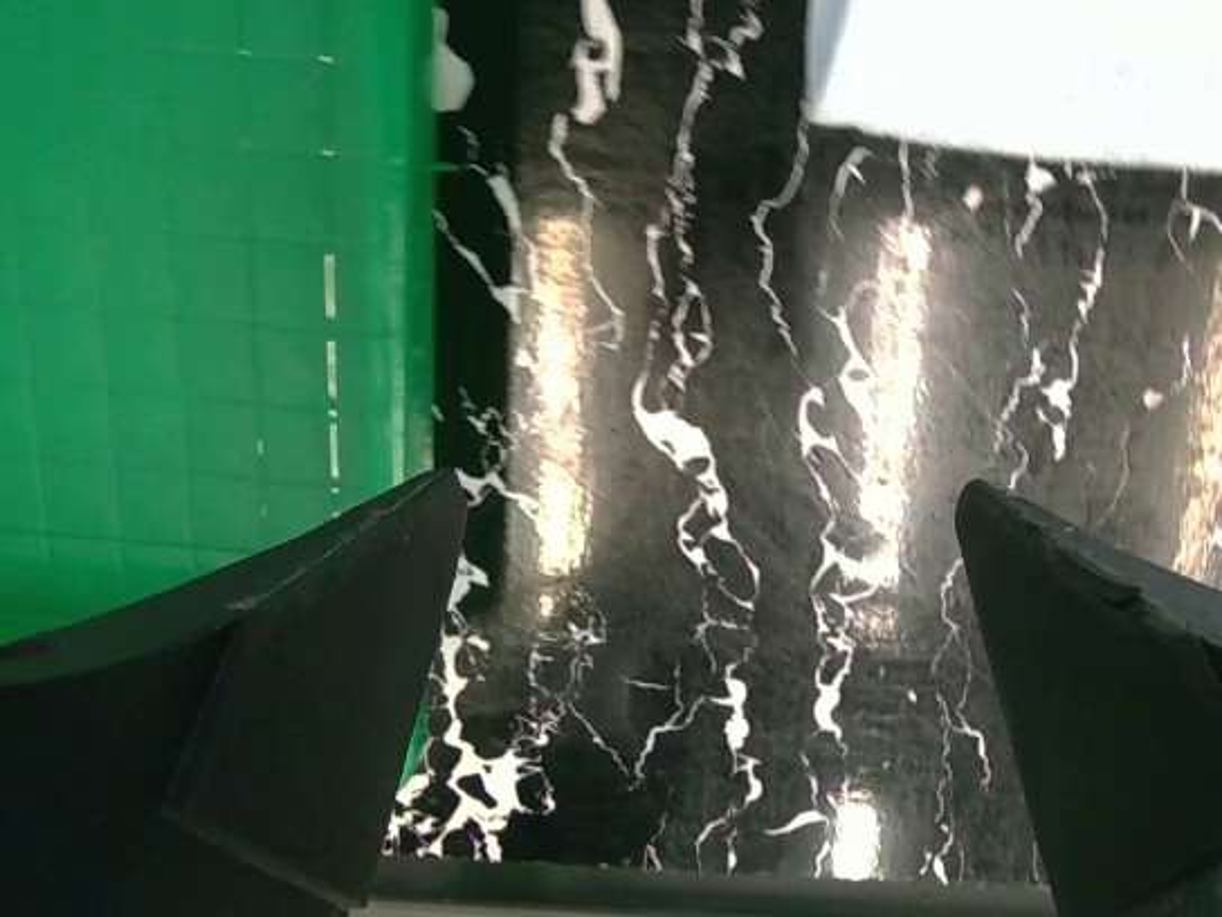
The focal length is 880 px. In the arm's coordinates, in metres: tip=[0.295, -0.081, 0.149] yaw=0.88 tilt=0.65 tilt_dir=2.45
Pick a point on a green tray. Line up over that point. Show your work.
Green tray: pixel (216, 19)
Going straight down, the gripper lands at: (716, 351)
Offset right in the picture ≈ -0.153 m
Offset up in the picture ≈ 0.102 m
Picture right, in the arm's axes = (cos(yaw), sin(yaw)) = (cos(0.88), sin(0.88)) = (0.637, 0.771)
Picture up, in the arm's axes = (-sin(yaw), cos(yaw)) = (-0.771, 0.637)
Move = offset right × picture right + offset up × picture up = -0.153 × (0.637, 0.771) + 0.102 × (-0.771, 0.637) = (-0.176, -0.053) m
Target = tip + move = (0.295, -0.081) + (-0.176, -0.053) = (0.119, -0.134) m
Distance to move = √((-0.176)² + (-0.053)²) = 0.184 m
Lined up already (within 0.02 m)? 0.184 ≥ 0.02, so no
